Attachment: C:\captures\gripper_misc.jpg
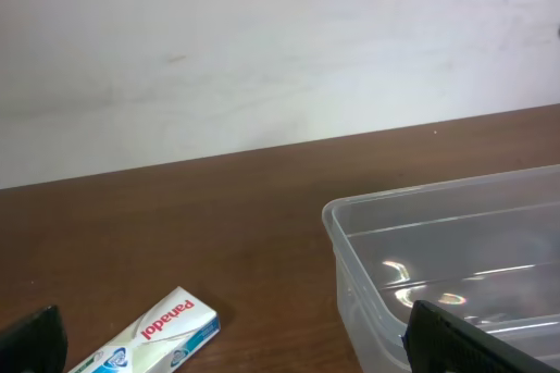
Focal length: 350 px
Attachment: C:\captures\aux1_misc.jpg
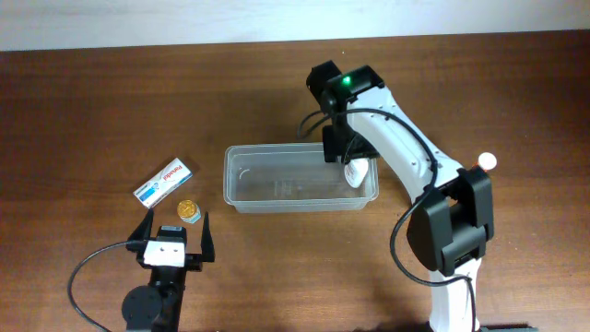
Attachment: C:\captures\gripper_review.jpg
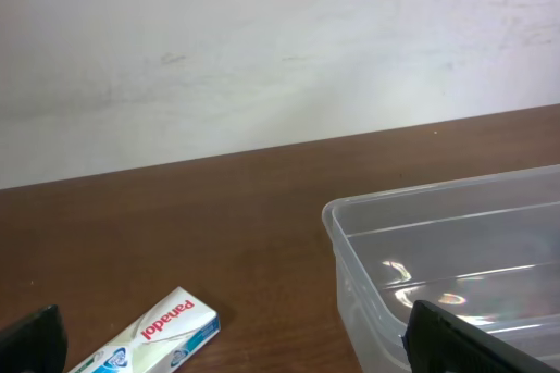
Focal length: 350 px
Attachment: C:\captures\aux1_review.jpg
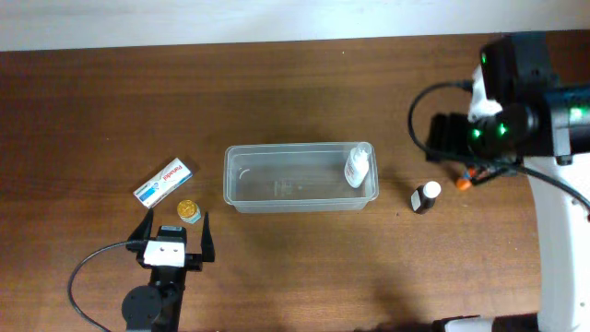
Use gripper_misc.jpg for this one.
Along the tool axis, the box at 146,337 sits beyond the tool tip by twelve centimetres.
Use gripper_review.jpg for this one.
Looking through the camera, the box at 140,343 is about twenty-six centimetres away.
